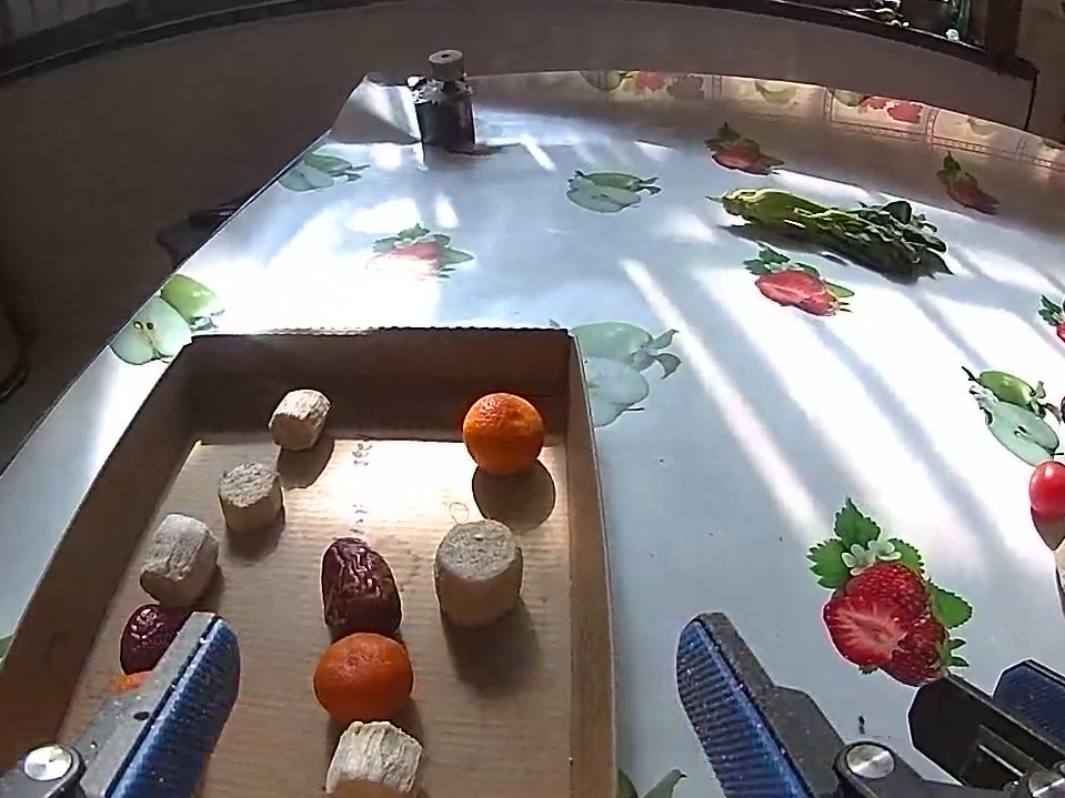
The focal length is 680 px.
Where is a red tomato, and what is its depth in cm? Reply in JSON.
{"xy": [1045, 476], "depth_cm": 24.6}
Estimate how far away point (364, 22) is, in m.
1.159
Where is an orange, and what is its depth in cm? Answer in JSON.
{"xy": [502, 426], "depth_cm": 28.6}
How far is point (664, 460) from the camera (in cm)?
30.6
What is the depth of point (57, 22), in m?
1.368
